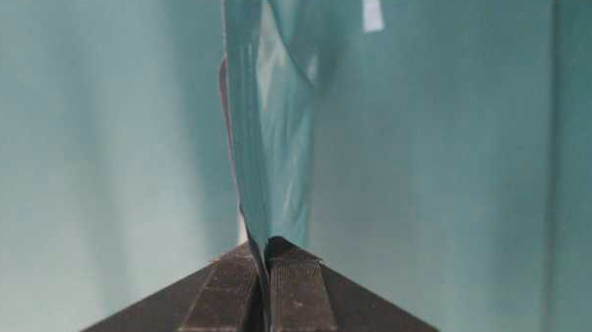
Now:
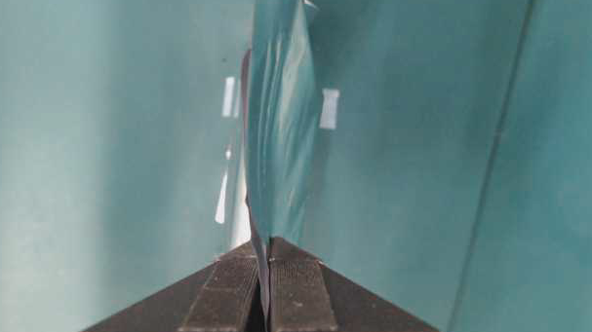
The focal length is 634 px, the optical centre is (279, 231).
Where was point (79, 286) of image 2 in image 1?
[185, 227]
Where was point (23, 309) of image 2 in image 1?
[144, 254]
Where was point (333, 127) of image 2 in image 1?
[380, 27]
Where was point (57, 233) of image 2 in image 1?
[156, 181]
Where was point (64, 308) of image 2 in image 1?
[177, 248]
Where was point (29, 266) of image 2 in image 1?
[140, 215]
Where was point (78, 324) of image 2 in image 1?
[191, 262]
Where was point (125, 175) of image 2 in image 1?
[201, 118]
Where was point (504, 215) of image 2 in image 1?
[579, 85]
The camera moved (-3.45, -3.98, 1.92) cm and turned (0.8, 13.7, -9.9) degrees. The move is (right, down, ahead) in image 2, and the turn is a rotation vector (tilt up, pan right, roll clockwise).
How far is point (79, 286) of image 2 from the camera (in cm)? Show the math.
In image 1: (185, 227)
Lens distortion: small
With the camera's turn undone = (185, 227) rotated by (-0.8, -13.7, 9.9) degrees = (23, 205)
Disparity in y = 205 - 286 = -81 px
Pixels from centre = 205 - 231 = -26 px
Depth = (focal length * move down - pixels from centre * move ahead) / disparity = (634 * (-3.98) - (-26) * 1.92) / (-81) = (-2523.32 - (-49.92)) / (-81) = -2473.4 / (-81) = 30.5 cm
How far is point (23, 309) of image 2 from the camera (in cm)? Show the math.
In image 1: (144, 254)
Lens distortion: small
With the camera's turn undone = (144, 254) rotated by (-0.8, -13.7, 9.9) degrees = (-29, 226)
Disparity in y = 226 - 309 = -83 px
Pixels from centre = 226 - 231 = -5 px
Depth = (focal length * move down - pixels from centre * move ahead) / disparity = (634 * (-3.98) - (-5) * 1.92) / (-83) = (-2523.32 - (-9.6)) / (-83) = -2513.72 / (-83) = 30.3 cm
